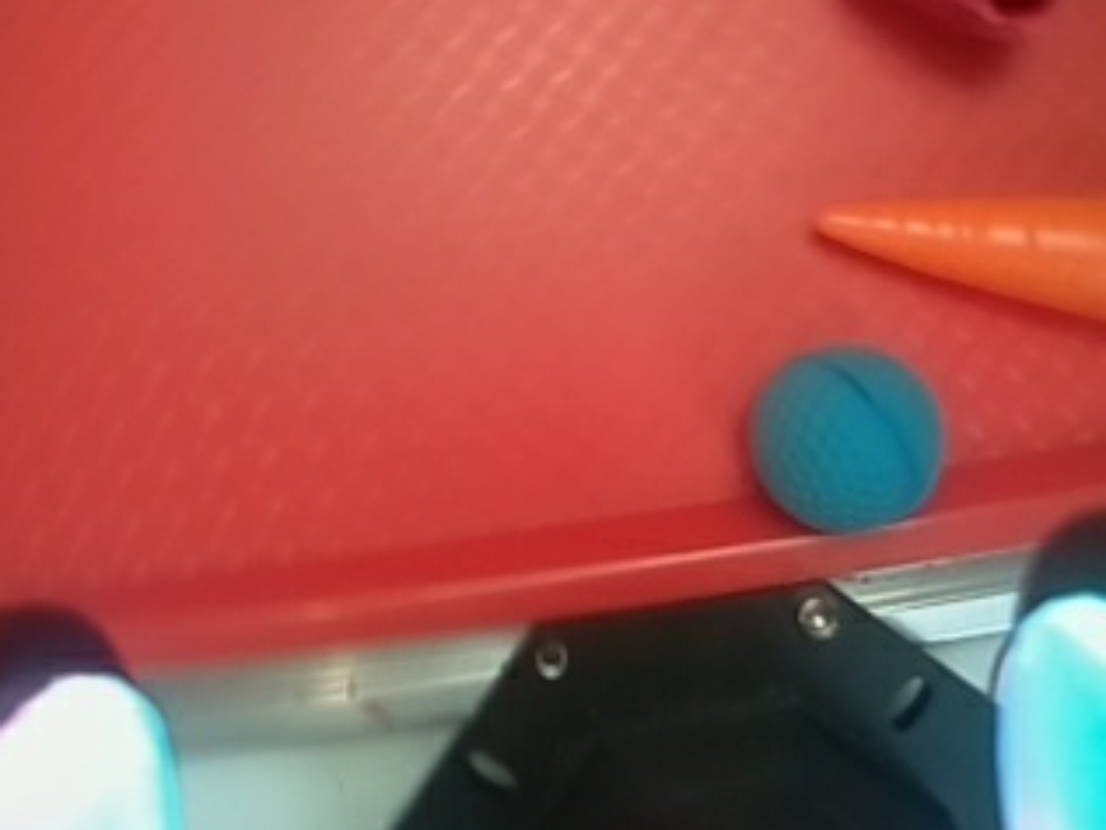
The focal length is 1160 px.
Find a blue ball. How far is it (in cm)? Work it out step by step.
Position in the image: (848, 432)
Edges: (754, 439), (943, 439)
Span in the image = 943 - 754 = 189 px
Real span ≈ 3.8 cm
Distance from the camera = focal length * real span / span in the image = 1160 * 3.8 / 189 = 23.3 cm
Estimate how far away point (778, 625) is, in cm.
25.1
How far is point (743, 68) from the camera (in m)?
0.269
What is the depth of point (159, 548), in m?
0.260
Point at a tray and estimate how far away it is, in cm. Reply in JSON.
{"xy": [264, 82], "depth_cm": 26.5}
